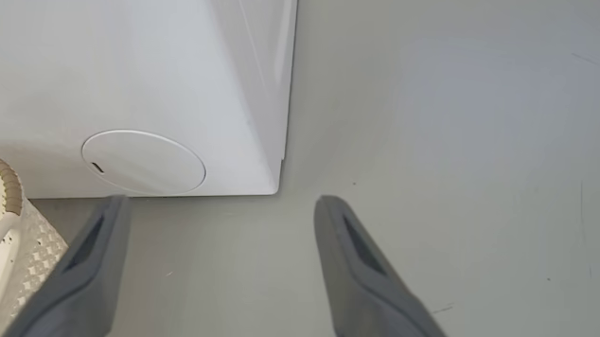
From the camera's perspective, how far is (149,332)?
0.387 metres

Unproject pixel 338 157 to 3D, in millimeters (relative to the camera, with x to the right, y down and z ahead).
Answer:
(34, -10, 447)

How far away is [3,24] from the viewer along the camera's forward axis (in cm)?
24.1

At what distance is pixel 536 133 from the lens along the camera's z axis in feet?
1.417

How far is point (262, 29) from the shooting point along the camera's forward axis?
1.156 ft

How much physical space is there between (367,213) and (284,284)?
0.092 m

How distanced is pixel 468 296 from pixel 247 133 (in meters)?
0.200

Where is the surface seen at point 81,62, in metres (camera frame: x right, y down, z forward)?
(-0.137, -0.067, 0.272)

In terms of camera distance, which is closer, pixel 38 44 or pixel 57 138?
pixel 38 44

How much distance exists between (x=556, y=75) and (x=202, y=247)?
35.4cm

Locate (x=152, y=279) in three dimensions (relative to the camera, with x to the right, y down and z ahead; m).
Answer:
(-0.132, 0.101, 0.410)

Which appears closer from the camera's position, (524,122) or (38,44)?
(38,44)

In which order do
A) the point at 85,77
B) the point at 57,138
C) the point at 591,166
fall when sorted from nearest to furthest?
the point at 85,77 → the point at 57,138 → the point at 591,166

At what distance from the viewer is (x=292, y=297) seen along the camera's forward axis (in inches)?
15.23

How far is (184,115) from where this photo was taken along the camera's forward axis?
0.322m

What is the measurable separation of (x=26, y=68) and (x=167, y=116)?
0.101 meters

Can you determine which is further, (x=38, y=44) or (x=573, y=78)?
(x=573, y=78)

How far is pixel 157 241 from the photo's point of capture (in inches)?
16.89

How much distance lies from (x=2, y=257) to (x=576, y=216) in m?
0.471

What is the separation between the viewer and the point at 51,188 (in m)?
0.437

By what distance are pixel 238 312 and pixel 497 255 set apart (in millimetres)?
202

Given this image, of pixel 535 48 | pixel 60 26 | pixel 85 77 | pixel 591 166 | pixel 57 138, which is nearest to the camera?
pixel 60 26

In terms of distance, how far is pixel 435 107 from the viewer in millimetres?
461
